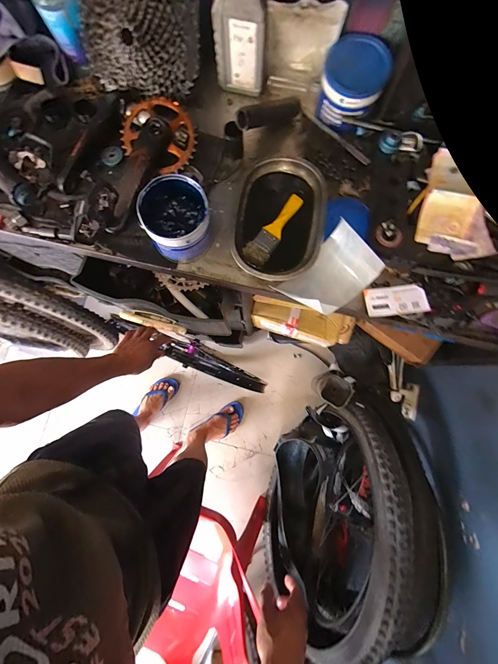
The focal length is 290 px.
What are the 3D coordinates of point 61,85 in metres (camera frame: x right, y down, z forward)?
(-0.349, -0.458, 0.538)

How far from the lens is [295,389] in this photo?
1.272 metres

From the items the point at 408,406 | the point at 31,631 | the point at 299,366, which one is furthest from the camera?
the point at 299,366

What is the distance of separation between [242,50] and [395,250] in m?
0.402

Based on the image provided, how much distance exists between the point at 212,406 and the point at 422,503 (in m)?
0.820

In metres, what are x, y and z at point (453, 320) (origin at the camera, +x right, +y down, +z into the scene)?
(0.339, -0.019, 0.478)

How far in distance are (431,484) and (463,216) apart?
2.360 feet

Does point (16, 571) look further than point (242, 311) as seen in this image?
No

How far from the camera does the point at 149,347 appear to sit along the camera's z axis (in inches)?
27.14

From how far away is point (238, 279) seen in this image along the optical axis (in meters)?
0.497

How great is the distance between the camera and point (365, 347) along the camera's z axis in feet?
3.237

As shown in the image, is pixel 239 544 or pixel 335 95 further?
pixel 239 544

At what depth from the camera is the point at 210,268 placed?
0.502m

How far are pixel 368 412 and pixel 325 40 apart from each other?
97.7 centimetres

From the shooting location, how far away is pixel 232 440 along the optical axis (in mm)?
1263

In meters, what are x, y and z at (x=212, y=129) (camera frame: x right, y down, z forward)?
(-0.072, -0.396, 0.565)

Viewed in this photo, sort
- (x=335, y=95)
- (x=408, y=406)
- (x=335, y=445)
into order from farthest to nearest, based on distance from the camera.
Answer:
1. (x=335, y=445)
2. (x=408, y=406)
3. (x=335, y=95)

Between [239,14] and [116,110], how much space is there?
240 millimetres

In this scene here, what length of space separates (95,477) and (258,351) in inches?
35.24

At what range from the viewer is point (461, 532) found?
2.204 ft

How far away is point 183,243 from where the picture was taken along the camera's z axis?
42.5 centimetres

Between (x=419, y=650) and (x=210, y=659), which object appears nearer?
(x=419, y=650)

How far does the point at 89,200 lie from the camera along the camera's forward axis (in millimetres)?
396
